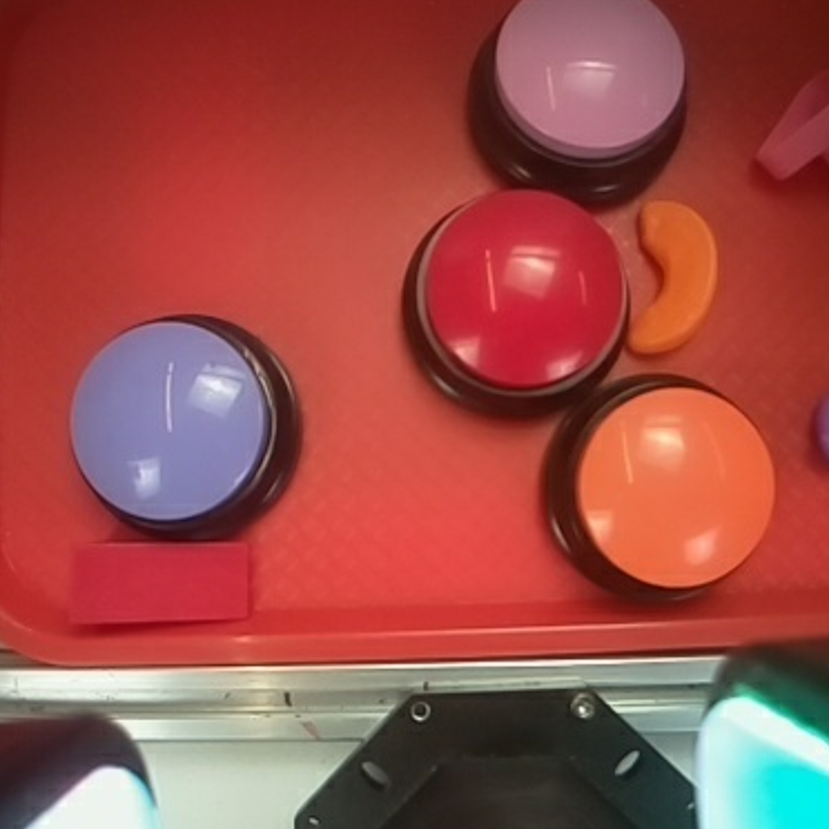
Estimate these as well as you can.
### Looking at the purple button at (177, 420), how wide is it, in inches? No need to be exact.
approximately 3 in

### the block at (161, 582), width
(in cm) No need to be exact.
approximately 3 cm

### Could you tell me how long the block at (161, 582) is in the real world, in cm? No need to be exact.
approximately 7 cm

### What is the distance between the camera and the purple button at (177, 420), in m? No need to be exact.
approximately 0.27 m

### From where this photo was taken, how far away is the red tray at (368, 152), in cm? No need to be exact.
approximately 30 cm

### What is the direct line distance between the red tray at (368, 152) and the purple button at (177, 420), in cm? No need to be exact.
approximately 14 cm

